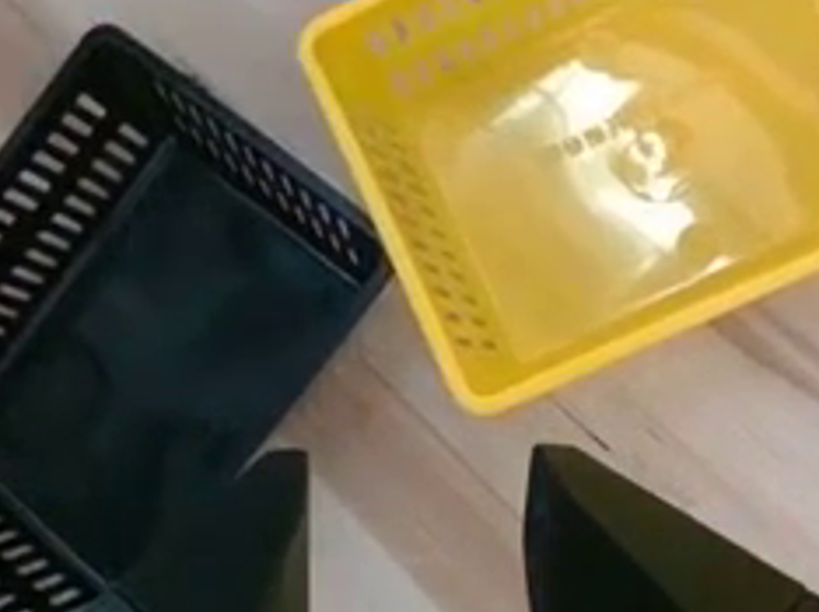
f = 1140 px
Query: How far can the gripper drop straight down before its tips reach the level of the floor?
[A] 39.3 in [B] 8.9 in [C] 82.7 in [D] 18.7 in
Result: B
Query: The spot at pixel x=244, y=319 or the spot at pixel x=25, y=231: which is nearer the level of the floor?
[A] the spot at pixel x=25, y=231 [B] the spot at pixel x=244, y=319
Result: B
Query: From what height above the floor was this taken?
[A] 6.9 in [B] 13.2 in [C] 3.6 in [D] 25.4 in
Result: B
